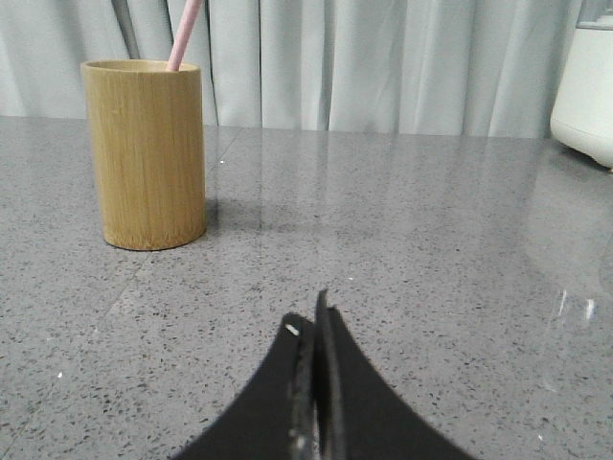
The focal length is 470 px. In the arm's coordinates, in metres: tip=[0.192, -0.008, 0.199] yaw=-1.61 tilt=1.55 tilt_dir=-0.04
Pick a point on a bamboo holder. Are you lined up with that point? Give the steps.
Bamboo holder: pixel (147, 154)
Where the gripper would land if lowered vertically: below the image
Gap right in the image ≈ -0.113 m
Gap up in the image ≈ 0.225 m
Image right, in the arm's axes = (cos(yaw), sin(yaw)) = (cos(-1.61), sin(-1.61)) = (-0.039, -0.999)
Image up, in the arm's axes = (-sin(yaw), cos(yaw)) = (0.999, -0.039)
Move = gap right · image right + gap up · image up = -0.113 · (-0.039, -0.999) + 0.225 · (0.999, -0.039) = (0.229, 0.104) m
New position = tip + move = (0.192, -0.008) + (0.229, 0.104) = (0.421, 0.096) m
Distance to move = √(0.229² + 0.104²) = 0.252 m
Lined up (within 0.02 m)? 0.252 ≥ 0.02, so no
